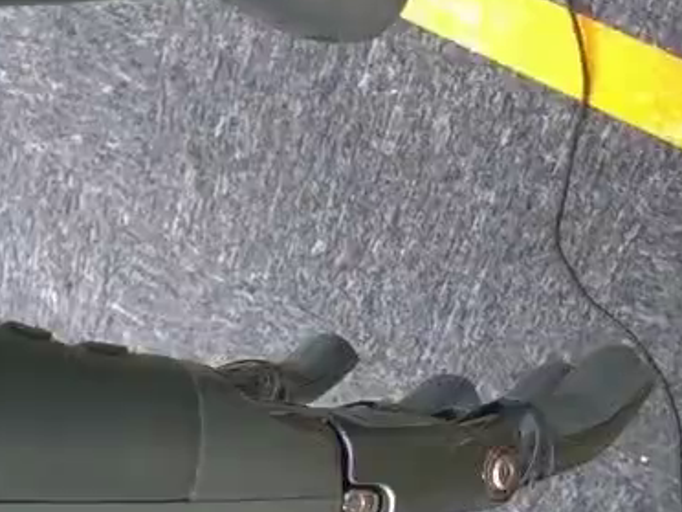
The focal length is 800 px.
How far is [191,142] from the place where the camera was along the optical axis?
2.758 feet

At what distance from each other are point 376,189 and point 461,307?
0.137m

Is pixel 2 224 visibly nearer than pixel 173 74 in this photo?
No

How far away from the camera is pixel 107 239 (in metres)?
0.943

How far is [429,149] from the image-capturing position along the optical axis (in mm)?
715

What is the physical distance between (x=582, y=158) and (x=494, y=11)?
5.57 inches

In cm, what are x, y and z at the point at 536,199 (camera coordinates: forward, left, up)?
(68.0, -17.2, 5.0)

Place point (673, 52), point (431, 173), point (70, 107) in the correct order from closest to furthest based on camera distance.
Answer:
point (673, 52) < point (431, 173) < point (70, 107)

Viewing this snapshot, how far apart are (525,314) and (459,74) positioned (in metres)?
0.225

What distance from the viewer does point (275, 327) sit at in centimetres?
86.4

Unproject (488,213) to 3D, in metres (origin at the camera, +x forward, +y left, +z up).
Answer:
(0.706, -0.134, 0.038)

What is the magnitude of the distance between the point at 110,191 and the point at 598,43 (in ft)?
1.824

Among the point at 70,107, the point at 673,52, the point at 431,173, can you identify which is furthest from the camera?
the point at 70,107

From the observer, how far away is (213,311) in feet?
2.947

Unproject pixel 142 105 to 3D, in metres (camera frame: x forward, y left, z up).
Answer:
(0.858, 0.203, 0.156)

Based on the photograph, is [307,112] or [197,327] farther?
[197,327]

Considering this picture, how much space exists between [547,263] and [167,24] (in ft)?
1.447

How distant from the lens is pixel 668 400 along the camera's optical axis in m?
0.678

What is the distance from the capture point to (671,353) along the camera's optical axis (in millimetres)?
663

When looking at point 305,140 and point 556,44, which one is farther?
point 305,140

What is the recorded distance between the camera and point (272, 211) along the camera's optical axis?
0.819 meters

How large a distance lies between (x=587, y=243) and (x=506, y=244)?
7.4 cm

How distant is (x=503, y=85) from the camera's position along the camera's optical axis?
66.5 centimetres
